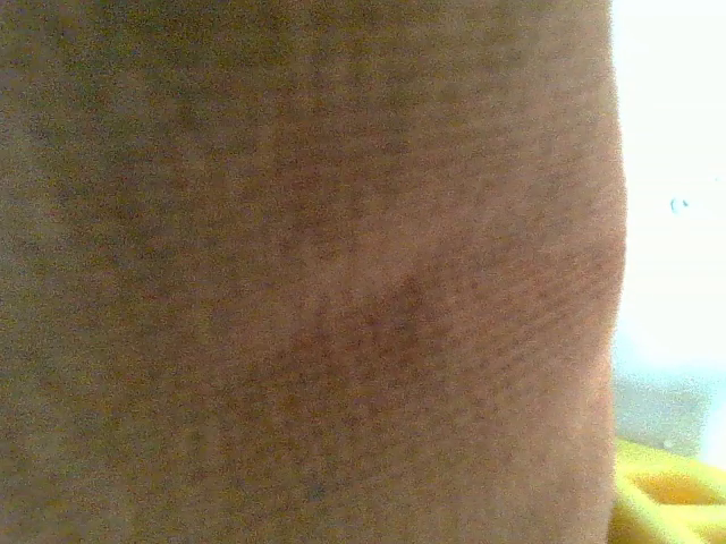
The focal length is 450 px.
**Work out how far the surface at <723, 332> is from the surface at <724, 164>.**
Roughly 2.9 cm.

**distance camera the surface at <723, 332>**
Looks like 7.7 cm.

**Less than 4 cm between the lens and the surface at <724, 164>? (yes/no)**
No.

